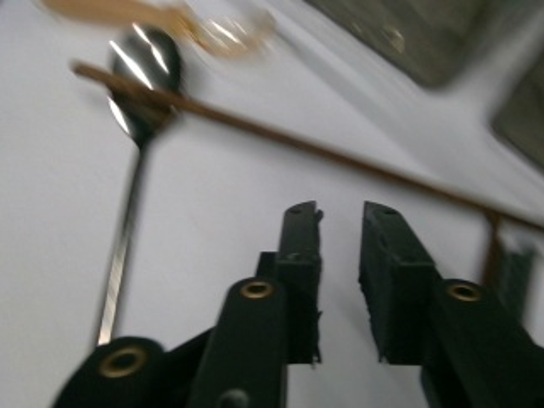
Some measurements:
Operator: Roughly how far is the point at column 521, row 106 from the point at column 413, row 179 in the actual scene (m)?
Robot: 0.046 meters
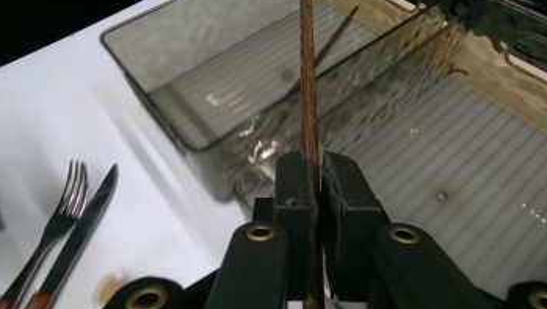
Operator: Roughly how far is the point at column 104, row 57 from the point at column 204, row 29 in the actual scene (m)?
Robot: 0.129 meters
